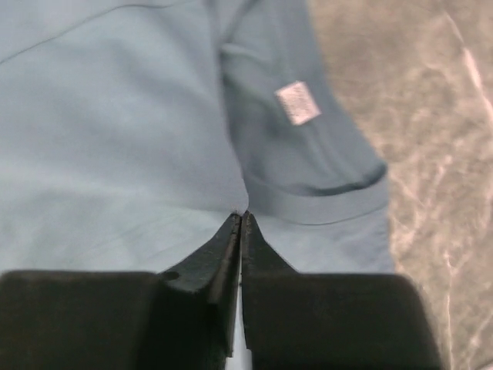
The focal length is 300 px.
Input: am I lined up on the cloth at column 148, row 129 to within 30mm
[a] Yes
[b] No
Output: [b] No
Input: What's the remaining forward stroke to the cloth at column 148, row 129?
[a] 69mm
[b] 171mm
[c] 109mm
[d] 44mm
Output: [a] 69mm
